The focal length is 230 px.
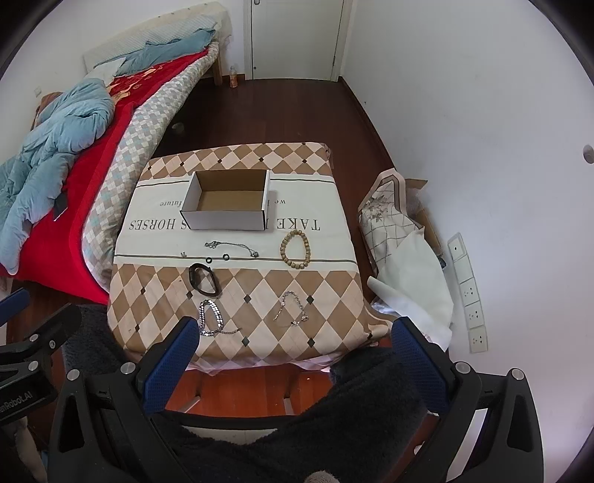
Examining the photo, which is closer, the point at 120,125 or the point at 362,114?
the point at 120,125

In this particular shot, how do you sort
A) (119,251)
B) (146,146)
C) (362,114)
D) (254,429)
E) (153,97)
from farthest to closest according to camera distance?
(362,114), (153,97), (146,146), (119,251), (254,429)

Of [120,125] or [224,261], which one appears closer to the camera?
[224,261]

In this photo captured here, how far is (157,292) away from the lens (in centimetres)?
41.3

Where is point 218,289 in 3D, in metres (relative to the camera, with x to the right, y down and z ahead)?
(-0.152, 0.072, 0.429)

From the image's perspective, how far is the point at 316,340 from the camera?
0.401 m

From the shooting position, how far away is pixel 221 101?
153.9cm

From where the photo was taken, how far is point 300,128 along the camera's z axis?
1.382m

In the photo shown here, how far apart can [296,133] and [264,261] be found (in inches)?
47.28

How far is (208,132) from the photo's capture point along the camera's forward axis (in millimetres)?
1327

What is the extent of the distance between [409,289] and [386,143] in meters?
0.963

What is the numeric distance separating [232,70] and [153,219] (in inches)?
78.89

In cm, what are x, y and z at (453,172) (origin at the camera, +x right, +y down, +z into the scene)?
(61.3, -31.3, 69.4)

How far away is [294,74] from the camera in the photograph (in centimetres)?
177.1

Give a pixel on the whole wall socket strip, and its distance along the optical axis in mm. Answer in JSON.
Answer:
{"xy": [468, 294], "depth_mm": 644}

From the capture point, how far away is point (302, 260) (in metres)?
0.471

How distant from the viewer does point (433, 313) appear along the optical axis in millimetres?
649

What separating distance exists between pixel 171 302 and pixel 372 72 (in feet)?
5.817
